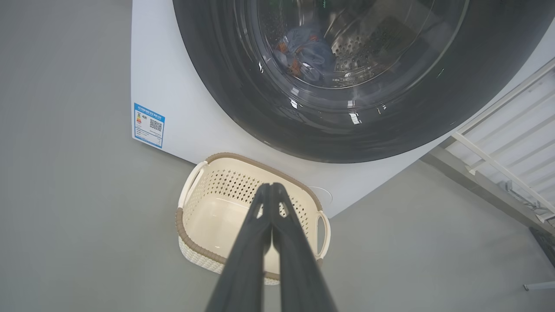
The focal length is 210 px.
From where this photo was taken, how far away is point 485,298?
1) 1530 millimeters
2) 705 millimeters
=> 2
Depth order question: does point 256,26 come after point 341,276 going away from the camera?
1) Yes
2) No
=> 2
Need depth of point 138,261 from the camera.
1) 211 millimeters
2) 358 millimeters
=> 2
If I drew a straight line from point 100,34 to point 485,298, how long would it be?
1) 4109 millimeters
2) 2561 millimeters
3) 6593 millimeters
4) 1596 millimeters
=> 4
